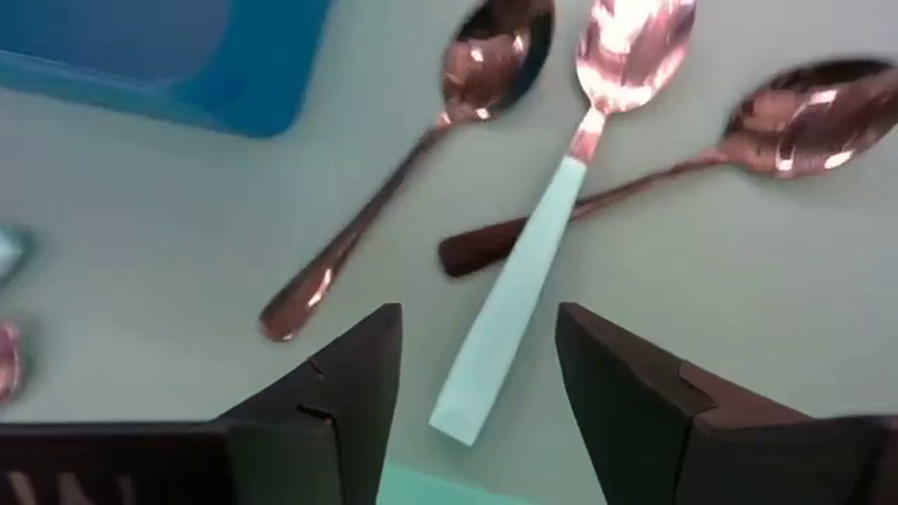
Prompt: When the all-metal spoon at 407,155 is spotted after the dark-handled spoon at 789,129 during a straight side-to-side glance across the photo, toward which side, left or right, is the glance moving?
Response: left

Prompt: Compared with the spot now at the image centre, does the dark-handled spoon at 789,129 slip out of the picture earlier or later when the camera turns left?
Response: earlier

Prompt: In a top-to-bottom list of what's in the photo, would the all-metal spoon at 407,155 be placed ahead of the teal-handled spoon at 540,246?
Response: yes

